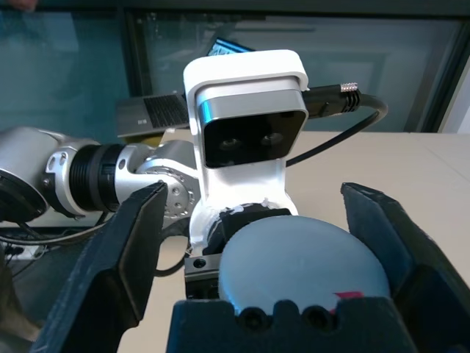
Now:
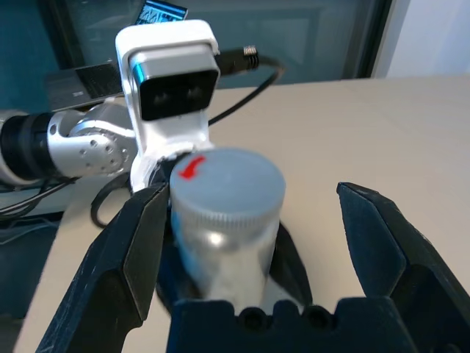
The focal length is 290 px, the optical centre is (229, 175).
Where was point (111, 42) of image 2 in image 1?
[180, 73]
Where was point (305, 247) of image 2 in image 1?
hidden
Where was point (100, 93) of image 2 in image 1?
[162, 123]
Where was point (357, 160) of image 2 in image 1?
[431, 228]
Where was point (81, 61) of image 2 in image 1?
[150, 90]
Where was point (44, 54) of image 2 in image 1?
[117, 80]
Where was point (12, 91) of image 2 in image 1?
[85, 110]
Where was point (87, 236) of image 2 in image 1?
hidden
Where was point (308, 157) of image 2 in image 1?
hidden
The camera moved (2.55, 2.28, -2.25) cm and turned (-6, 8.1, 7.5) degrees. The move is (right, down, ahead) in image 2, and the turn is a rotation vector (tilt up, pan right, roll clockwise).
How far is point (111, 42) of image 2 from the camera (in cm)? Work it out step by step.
In image 1: (180, 73)
Lens distortion: small
Corrected for the turn = (180, 73) rotated by (6, -8.1, -7.5) degrees = (117, 43)
Shift in x = 117 - 111 = 6 px, too small to triangulate
Depth: about 107.2 cm
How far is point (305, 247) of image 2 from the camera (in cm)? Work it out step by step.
In image 1: hidden, so can't triangulate
Depth: about 34.9 cm
